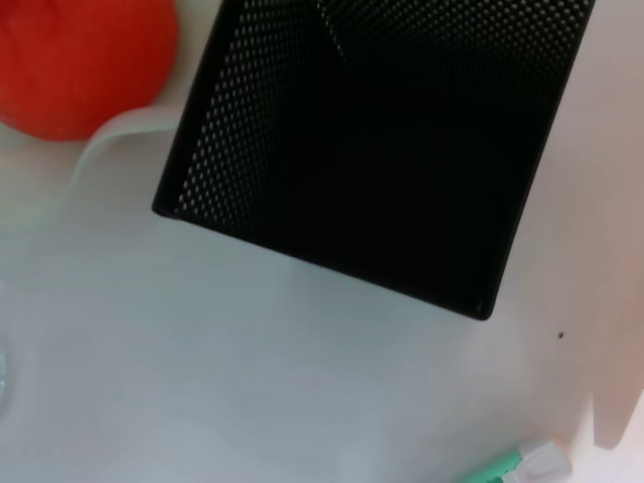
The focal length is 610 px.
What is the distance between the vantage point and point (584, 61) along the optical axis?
8.55 inches

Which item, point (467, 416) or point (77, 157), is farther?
point (77, 157)

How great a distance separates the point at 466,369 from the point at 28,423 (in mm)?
176

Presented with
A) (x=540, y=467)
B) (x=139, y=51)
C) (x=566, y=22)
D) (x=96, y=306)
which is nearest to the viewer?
(x=566, y=22)

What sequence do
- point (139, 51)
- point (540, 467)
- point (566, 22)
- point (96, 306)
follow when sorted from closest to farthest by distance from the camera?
point (566, 22) → point (540, 467) → point (139, 51) → point (96, 306)

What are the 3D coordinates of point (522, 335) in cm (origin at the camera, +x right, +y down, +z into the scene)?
(6.7, 3.2, 21.1)

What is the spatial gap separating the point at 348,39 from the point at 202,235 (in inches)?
3.78

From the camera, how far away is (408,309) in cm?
22.1

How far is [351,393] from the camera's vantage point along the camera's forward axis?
0.222m

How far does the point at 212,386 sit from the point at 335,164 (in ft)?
0.318

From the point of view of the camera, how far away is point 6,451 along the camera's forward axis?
0.821 ft

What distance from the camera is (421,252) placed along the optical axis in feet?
0.725

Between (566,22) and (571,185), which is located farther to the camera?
(571,185)

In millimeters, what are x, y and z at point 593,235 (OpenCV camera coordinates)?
(90, -2, 210)

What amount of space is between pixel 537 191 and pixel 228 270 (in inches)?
4.65

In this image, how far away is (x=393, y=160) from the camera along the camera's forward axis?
0.744ft

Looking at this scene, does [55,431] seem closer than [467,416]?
No

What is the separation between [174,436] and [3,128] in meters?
0.153

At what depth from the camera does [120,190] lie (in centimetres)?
25.3

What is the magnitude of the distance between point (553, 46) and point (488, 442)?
12.9 centimetres

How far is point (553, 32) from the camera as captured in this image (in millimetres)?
150

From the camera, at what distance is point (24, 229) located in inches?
10.26

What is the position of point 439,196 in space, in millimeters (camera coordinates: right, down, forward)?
(40, -17, 222)
